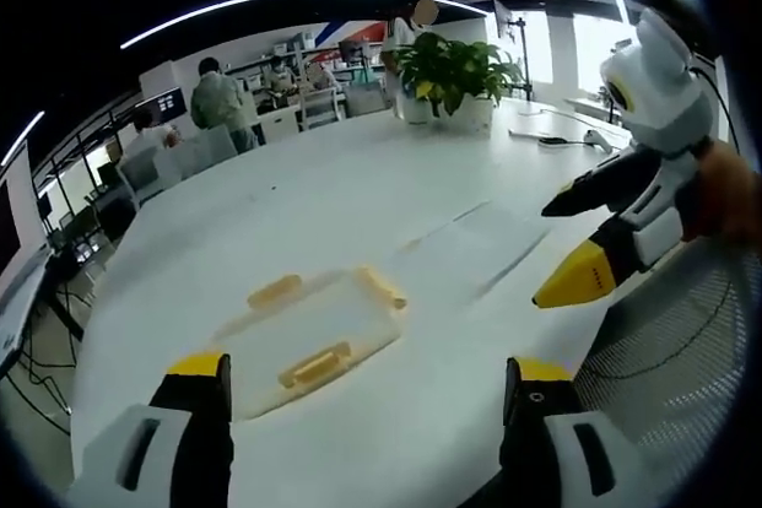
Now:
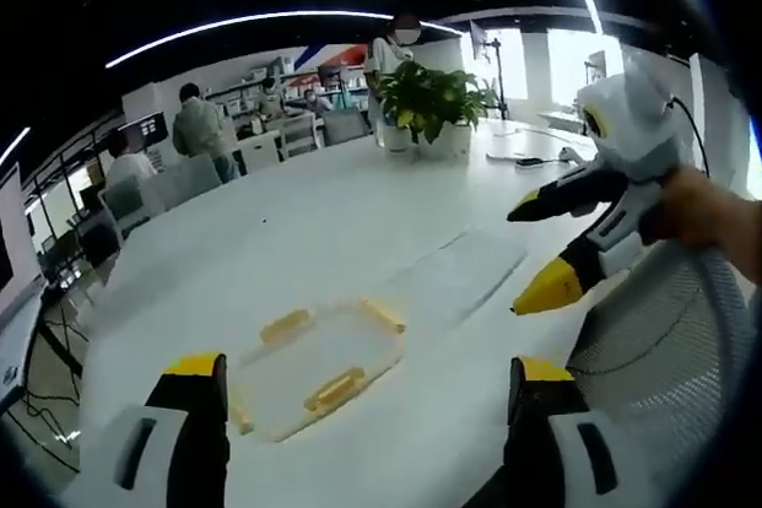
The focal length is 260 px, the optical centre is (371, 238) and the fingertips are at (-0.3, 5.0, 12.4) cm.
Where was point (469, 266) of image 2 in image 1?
[484, 240]
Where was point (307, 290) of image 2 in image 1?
[310, 257]
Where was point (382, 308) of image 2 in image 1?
[381, 279]
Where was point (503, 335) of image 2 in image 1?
[517, 320]
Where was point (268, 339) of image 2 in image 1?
[256, 305]
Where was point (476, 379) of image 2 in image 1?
[482, 368]
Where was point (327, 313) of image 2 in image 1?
[321, 281]
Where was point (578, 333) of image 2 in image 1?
[599, 327]
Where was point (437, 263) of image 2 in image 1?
[448, 235]
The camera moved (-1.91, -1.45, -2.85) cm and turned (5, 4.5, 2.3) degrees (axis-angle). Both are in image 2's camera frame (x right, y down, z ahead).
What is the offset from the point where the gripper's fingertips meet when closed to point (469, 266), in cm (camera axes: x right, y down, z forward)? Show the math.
Match in image 1: (484, 240)
Lens distortion: small
Without the rotation = (484, 240) rotated by (-5, -4.5, -2.3) degrees = (461, 258)
Disparity in x = 461 - 469 = -8 px, too small to triangulate
Depth ≈ 33.7 cm
Right of the camera ≈ 13.3 cm
Down from the camera ≈ 3.9 cm
From the fingertips = (right, down, depth) - fingertips = (13.3, 3.9, 33.7) - (-0.3, 5.0, 12.4) = (13.6, -1.1, 21.3) cm
Between the fingers? no
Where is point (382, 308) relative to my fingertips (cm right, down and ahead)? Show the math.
Match in image 1: (381, 279)
Lens distortion: small
Without the rotation = (381, 279) rotated by (-5, -4.5, -2.3) degrees = (363, 303)
Disparity in x = 363 - 382 = -19 px
Pixels from centre = 363 - 371 = -8 px
Depth = (focal length * move right - pixels from centre * move ahead) / disparity = (260 * (-1.91) - (-8) * (-2.85)) / (-19) = (-496.6 - 22.8) / (-19) = -519.4 / (-19) = 27.3 cm
Right of the camera ≈ 1.1 cm
Down from the camera ≈ 7.6 cm
From the fingertips = (right, down, depth) - fingertips = (1.1, 7.6, 27.3) - (-0.3, 5.0, 12.4) = (1.4, 2.6, 14.9) cm
Between the fingers? no
